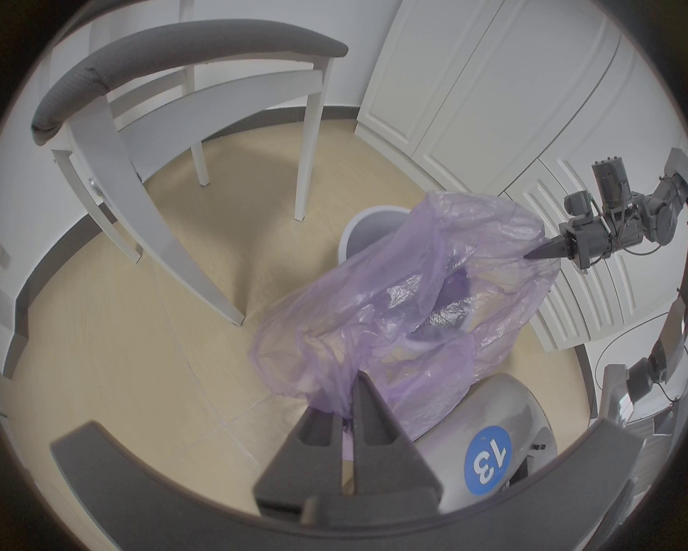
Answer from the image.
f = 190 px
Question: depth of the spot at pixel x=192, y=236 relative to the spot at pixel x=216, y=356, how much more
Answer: 9.2 centimetres.

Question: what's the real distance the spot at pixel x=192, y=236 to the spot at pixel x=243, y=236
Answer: 15.1 centimetres.

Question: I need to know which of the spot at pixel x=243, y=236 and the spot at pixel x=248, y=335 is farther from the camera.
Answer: The spot at pixel x=243, y=236.

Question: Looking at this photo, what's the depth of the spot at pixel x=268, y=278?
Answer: 43.3 centimetres.

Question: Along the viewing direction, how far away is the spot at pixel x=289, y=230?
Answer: 50.8 centimetres.

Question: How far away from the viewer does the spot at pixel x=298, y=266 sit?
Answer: 46.8 centimetres.

